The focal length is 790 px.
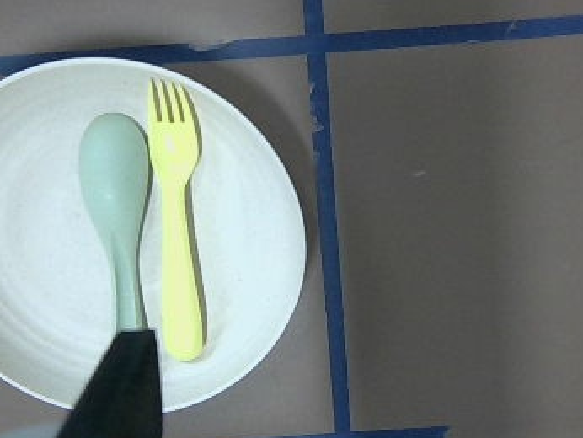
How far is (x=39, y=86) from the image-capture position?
400 mm

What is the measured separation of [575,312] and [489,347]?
53 millimetres

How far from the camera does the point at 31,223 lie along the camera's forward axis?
17.23 inches

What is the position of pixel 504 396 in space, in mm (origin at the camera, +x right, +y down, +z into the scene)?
(126, 105, 467)

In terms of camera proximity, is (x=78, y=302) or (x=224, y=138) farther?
(x=78, y=302)

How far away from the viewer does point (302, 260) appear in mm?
415

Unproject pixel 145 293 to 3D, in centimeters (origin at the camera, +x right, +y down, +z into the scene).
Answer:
(-8.0, 4.1, 44.7)

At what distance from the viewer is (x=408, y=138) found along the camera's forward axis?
0.414 m

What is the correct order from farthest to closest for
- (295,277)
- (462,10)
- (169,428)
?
(169,428) > (295,277) > (462,10)

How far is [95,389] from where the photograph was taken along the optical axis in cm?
12.5

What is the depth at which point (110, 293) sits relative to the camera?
450mm

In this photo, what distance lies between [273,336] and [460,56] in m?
0.178

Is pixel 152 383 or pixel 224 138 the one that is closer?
pixel 152 383

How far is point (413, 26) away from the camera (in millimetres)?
393

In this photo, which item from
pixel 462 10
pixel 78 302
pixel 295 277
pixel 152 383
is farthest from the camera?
pixel 78 302

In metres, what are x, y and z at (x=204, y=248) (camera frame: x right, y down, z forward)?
(-0.047, 0.016, 0.437)

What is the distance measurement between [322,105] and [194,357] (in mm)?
158

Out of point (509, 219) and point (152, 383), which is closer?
point (152, 383)

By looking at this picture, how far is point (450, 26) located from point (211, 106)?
0.128 m

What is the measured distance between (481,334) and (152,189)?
0.202 m

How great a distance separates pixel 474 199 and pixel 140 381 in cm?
31.8

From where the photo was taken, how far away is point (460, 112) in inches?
16.06

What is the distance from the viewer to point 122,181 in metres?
0.411
